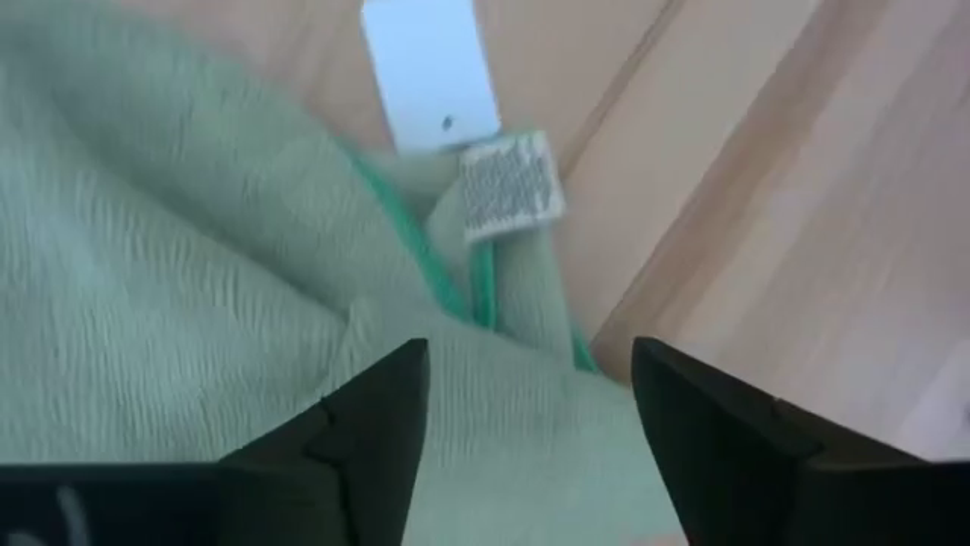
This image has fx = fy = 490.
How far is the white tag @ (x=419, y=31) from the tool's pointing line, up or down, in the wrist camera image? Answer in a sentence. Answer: Jog 3.0 inches up.
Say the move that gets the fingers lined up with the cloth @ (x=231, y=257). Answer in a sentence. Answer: The offset is 3.3 inches to the left and 0.5 inches up.
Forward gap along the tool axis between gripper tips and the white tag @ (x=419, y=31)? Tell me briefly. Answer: About 3.0 inches.
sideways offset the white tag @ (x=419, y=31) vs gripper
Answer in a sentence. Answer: It's 1.3 inches to the left.
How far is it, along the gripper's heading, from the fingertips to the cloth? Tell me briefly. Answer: About 1.4 inches, forward only.
